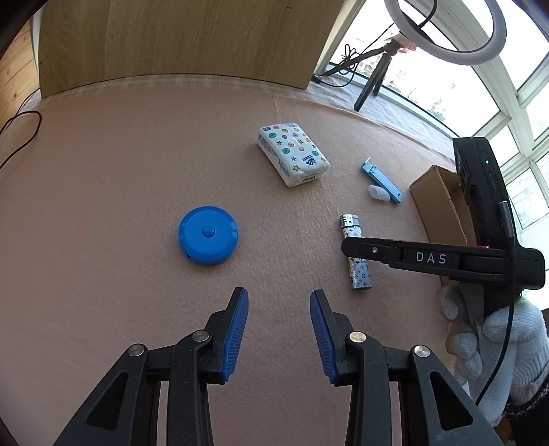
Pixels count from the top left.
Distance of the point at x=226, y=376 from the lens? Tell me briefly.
About 63mm.
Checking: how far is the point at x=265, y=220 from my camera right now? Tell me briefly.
Roughly 207mm from the viewpoint.
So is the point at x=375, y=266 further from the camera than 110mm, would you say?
Yes
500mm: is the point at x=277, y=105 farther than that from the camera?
No
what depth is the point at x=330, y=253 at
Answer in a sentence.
That's 211mm.
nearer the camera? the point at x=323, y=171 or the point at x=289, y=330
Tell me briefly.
Looks like the point at x=289, y=330.
